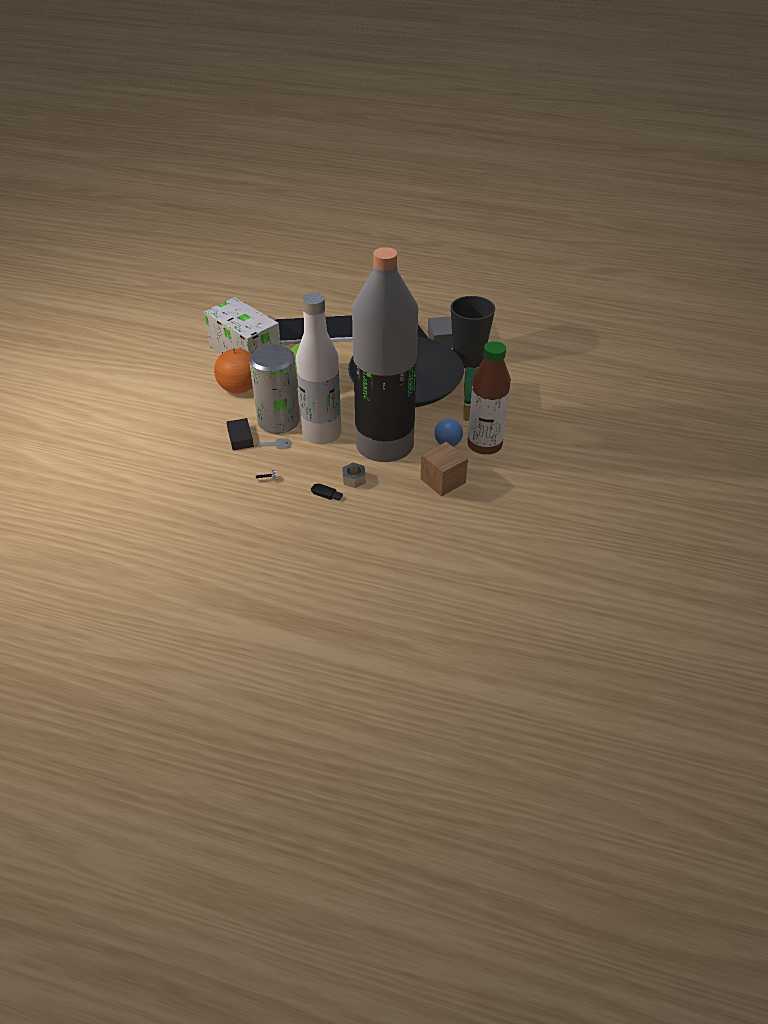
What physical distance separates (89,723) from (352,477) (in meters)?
0.480

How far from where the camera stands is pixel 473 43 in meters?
2.671

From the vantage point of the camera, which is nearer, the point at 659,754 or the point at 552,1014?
the point at 552,1014

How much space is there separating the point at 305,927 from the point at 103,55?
262.3cm

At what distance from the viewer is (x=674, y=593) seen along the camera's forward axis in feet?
3.574

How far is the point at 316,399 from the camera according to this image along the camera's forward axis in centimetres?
123.8

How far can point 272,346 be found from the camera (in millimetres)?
1267

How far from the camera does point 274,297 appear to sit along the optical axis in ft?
5.242

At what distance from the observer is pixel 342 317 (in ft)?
5.032

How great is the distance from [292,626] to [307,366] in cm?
37.5

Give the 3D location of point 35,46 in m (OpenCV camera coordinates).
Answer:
(-1.073, -1.433, 2.645)

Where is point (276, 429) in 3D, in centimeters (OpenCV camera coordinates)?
(-16.3, -12.5, 130.5)

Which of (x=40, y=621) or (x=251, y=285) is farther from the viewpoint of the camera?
(x=251, y=285)

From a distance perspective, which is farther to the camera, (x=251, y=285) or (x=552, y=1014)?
(x=251, y=285)

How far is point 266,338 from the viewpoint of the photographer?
140.4 cm

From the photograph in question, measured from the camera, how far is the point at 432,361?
1424mm

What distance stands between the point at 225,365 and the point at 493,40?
193.2 centimetres
